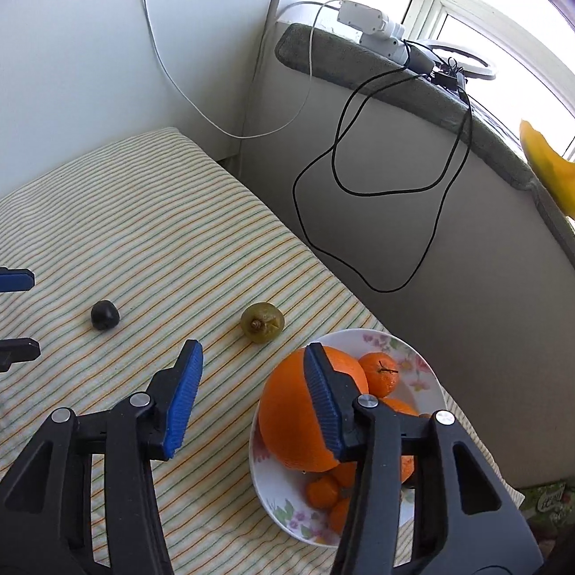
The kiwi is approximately 31 millimetres in width.
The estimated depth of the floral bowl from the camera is 143 millimetres.
